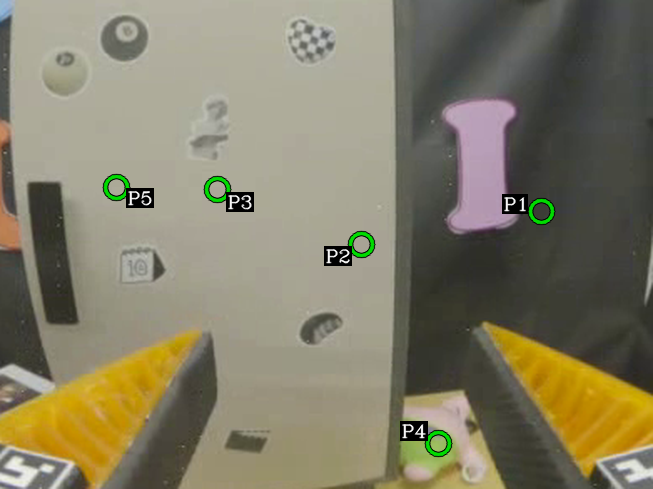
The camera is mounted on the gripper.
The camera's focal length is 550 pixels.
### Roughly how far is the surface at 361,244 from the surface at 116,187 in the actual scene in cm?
About 25.6 cm, straight-line.

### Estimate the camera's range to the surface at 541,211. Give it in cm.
I'd say 117.3 cm.

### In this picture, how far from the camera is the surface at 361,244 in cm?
Estimated at 56.9 cm.

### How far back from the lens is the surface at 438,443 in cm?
Estimated at 87.0 cm.

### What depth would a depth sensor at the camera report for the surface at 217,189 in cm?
Approximately 52.4 cm.

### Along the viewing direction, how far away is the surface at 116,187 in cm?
49.9 cm, roughly.

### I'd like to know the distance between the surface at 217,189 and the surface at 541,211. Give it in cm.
approx 87.8 cm

